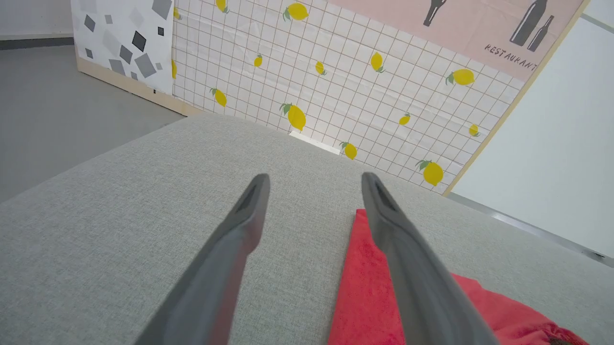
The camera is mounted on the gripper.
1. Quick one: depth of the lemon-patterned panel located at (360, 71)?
82.3 centimetres
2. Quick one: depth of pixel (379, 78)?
81.8 centimetres
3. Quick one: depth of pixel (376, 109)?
86.9 centimetres
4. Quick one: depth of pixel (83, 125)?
86.4 centimetres
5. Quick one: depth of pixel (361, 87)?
84.5 centimetres
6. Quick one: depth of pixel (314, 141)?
97.9 centimetres
